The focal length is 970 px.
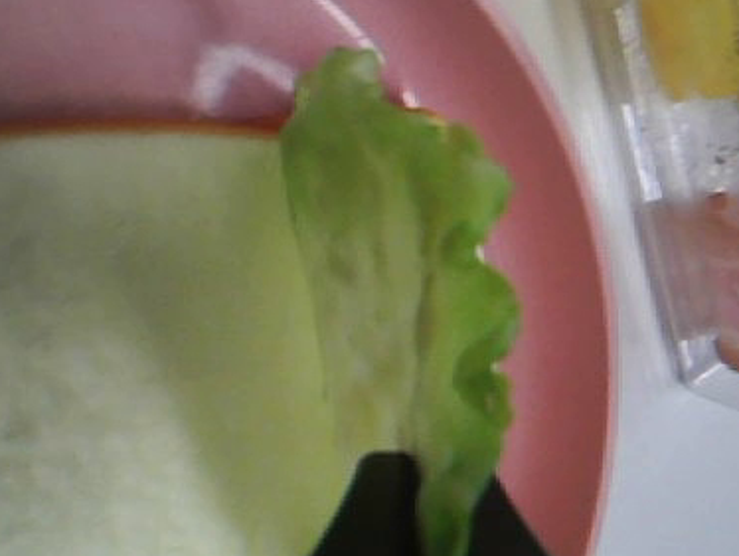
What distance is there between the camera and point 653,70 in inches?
9.50

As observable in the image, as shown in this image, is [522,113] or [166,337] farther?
[522,113]

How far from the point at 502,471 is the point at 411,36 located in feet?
0.32

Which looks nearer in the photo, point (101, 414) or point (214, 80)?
point (101, 414)

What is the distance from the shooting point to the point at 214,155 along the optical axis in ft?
0.51

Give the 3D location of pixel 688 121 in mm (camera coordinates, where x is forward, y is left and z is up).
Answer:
(237, -79, 38)

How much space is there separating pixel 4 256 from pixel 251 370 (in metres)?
0.04

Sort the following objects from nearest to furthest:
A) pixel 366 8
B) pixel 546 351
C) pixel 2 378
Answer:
1. pixel 2 378
2. pixel 366 8
3. pixel 546 351

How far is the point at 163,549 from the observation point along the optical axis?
157 millimetres

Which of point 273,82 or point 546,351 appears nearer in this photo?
point 273,82

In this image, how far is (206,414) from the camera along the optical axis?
0.518 feet

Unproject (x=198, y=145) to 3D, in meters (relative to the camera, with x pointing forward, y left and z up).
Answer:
(0.153, 0.027, 0.021)

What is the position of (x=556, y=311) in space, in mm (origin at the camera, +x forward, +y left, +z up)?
(210, -40, -7)

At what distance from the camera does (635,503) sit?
277 millimetres

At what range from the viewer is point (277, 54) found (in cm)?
18.4

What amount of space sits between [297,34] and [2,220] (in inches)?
2.74

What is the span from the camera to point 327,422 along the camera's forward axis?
0.17m

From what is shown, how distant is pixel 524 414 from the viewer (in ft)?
0.71

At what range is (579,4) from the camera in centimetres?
24.2

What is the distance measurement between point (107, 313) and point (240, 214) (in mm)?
26

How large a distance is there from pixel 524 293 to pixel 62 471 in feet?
0.34

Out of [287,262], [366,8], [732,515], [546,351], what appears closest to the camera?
[287,262]

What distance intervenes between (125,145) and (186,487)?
0.179ft
